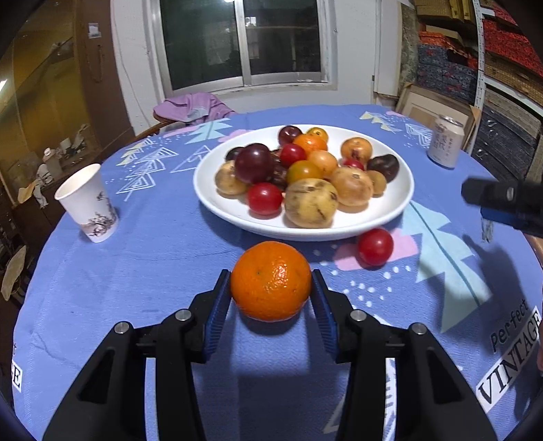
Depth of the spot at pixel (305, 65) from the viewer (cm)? Roughly 116.4 centimetres.
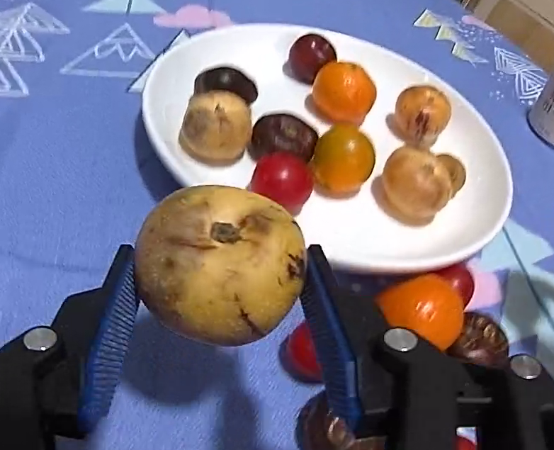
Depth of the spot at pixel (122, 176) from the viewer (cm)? Roughly 24.5 centimetres.
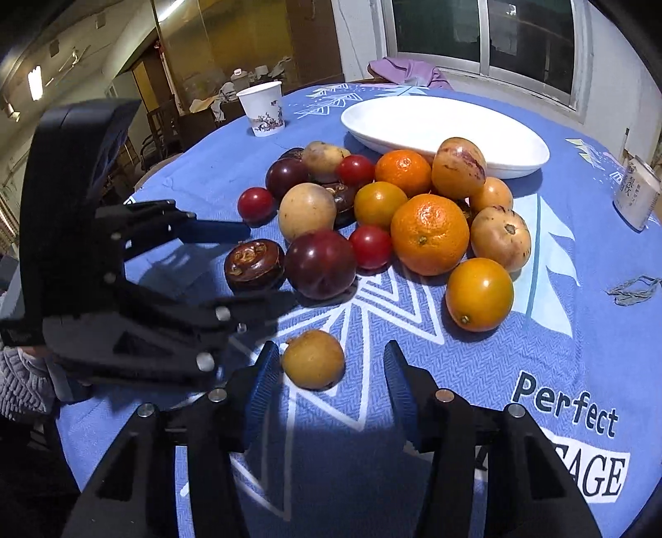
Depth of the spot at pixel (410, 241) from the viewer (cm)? Roughly 13.0 centimetres.
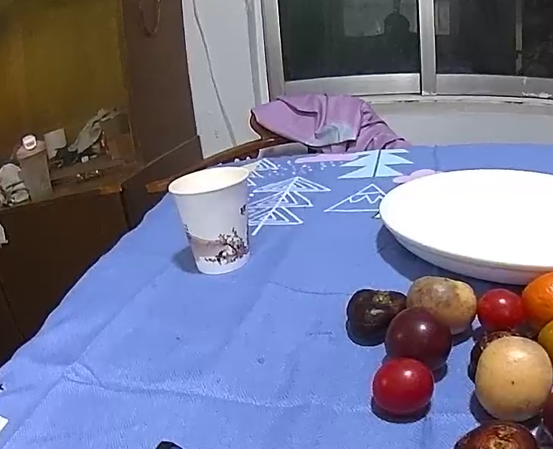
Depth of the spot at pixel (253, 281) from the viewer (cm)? Roughly 39.8 centimetres.
